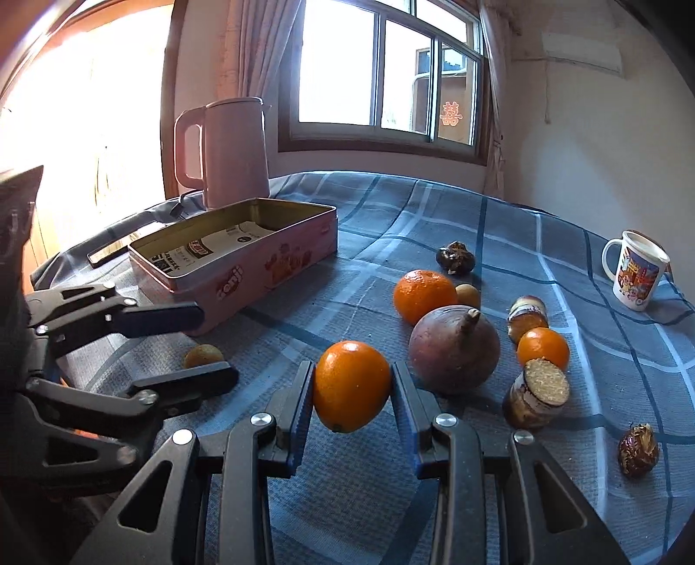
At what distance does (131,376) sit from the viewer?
0.13 m

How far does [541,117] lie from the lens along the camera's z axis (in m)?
1.50

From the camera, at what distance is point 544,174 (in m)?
1.73

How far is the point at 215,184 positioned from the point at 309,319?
0.40 metres

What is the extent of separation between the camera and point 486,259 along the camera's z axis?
0.31 meters

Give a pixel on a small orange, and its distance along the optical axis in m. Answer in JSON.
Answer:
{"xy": [543, 349], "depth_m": 0.133}

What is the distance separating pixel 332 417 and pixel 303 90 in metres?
1.49

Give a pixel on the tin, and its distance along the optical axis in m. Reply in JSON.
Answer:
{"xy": [235, 261], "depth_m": 0.183}

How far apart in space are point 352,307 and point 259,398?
0.10 meters

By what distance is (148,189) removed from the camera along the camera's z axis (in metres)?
0.87

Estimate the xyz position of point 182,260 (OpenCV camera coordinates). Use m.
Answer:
(-0.195, -0.045, 0.263)

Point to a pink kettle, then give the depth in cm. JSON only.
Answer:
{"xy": [233, 152], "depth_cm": 40.3}

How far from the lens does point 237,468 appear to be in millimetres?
56

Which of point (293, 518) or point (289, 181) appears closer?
point (293, 518)

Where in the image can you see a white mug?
(637, 272)

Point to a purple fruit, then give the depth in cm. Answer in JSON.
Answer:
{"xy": [454, 350], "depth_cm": 11.8}

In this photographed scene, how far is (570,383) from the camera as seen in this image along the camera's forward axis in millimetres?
134

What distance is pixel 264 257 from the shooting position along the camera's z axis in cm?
21.0

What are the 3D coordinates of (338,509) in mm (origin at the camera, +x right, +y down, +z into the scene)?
(-5, 86, 85)

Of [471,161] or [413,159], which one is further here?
[471,161]

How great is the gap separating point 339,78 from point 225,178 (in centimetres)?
122.1

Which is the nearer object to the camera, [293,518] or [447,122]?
[293,518]
